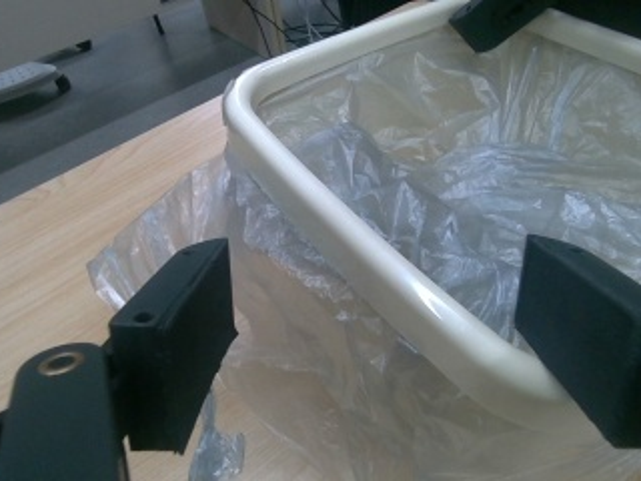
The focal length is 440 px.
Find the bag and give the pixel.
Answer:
(525,171)

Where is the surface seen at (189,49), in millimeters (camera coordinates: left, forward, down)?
(555, 1851, -811)

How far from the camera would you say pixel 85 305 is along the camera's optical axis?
299mm

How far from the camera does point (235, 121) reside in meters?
0.156

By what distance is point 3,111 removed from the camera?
65.24 inches

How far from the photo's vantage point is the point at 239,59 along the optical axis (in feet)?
5.724

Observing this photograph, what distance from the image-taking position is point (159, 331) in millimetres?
67

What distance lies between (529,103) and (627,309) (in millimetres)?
169

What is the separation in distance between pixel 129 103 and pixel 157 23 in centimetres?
62.3

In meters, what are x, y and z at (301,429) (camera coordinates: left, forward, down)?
(0.010, 0.224, 0.098)

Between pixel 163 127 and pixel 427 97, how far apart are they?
0.997 feet

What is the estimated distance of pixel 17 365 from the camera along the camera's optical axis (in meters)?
0.274

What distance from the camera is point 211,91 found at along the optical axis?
160.8 cm

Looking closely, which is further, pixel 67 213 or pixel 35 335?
pixel 67 213

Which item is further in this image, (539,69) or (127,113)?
(127,113)

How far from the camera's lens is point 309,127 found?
19.2 cm

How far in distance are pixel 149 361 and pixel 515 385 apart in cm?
6.8
